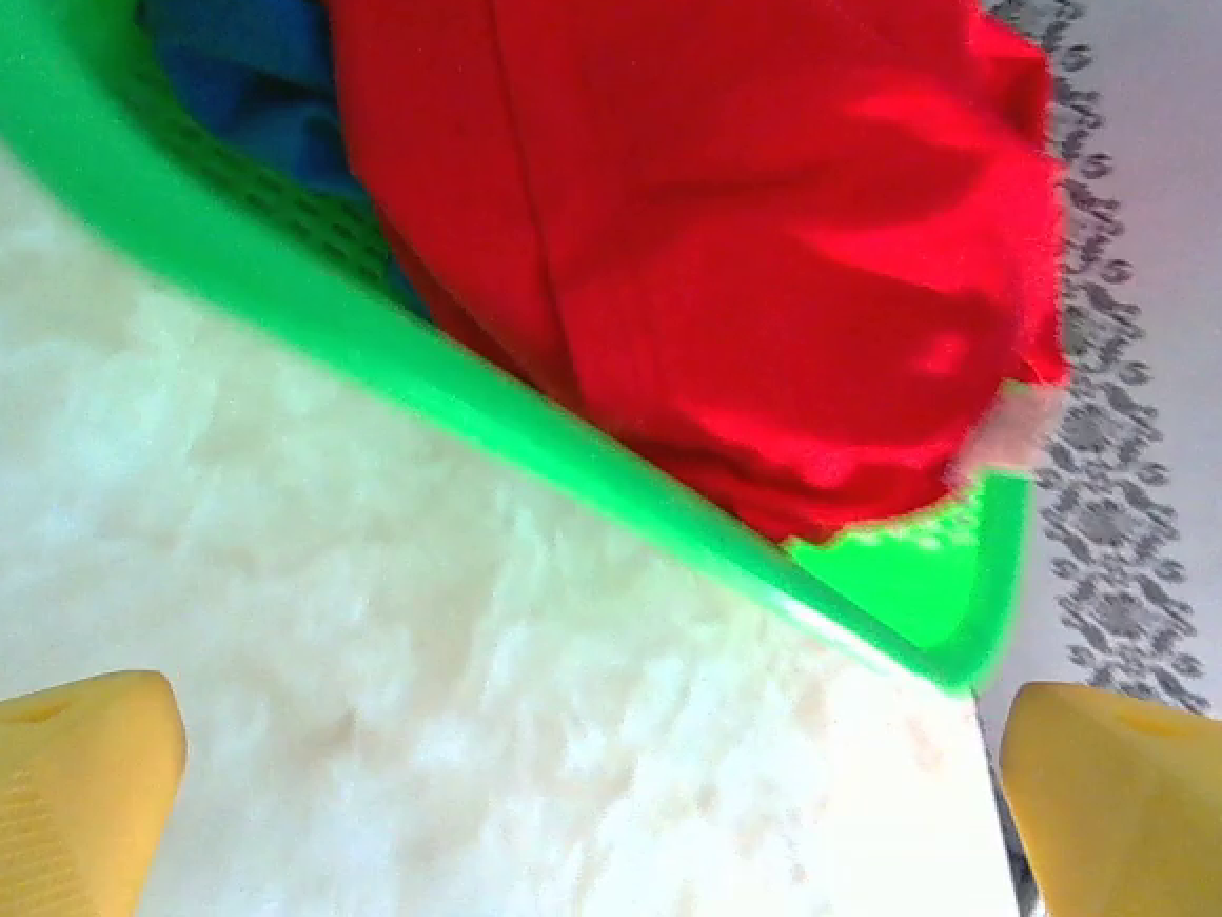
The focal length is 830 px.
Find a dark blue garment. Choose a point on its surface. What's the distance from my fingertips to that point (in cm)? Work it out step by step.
Where the fingertips would meet: pixel (591, 720), depth ≈ 9.4 cm
Dark blue garment: pixel (239, 32), depth ≈ 18.2 cm
Ahead = object depth - fingertip depth = 18.2 - 9.4 = 8.8 cm
Right of the fingertips ≈ -7.7 cm
Down from the fingertips ≈ -12.0 cm
Distance = √(ahead² + right² + down²) = √(8.8² + (-7.7)² + (-12.0)²) = 16.8 cm
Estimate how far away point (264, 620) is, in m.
0.218
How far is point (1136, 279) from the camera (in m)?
0.456
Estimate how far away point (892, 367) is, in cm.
20.7
